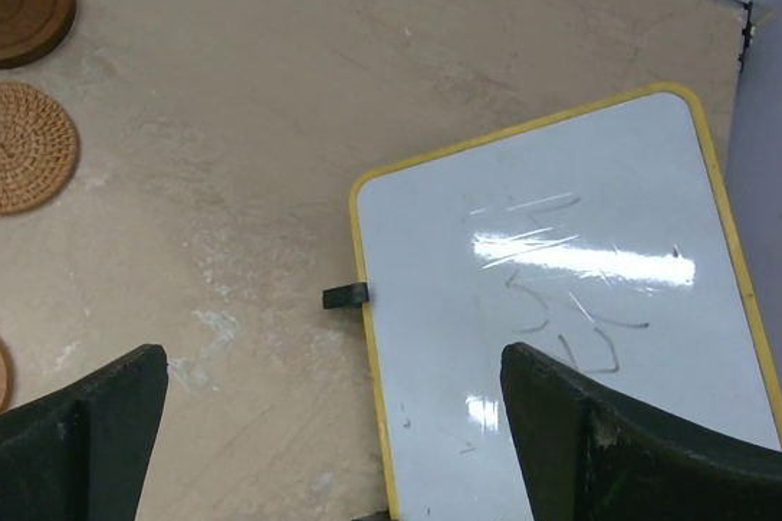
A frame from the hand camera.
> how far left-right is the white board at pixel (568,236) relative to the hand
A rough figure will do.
It comes to 13 centimetres right.
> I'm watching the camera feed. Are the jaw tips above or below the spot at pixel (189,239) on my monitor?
In the 2D image, the jaw tips are below the spot at pixel (189,239).
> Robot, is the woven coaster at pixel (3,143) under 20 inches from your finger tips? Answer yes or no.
yes
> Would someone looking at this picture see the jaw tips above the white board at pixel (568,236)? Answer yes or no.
No.
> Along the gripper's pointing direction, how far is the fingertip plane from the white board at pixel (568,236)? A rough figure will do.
15 centimetres from the fingertips.
